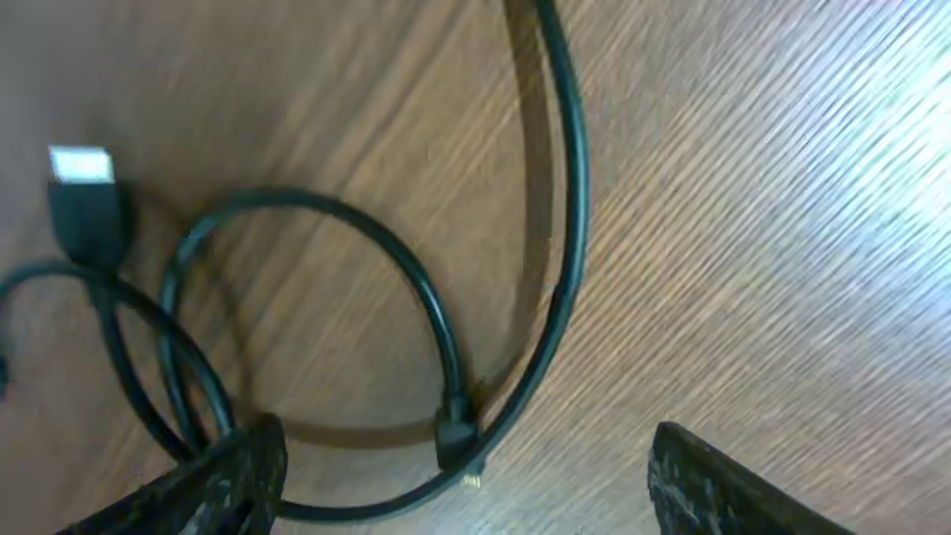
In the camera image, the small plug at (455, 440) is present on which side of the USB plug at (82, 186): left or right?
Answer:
right
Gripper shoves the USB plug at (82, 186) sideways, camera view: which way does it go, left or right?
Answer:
left
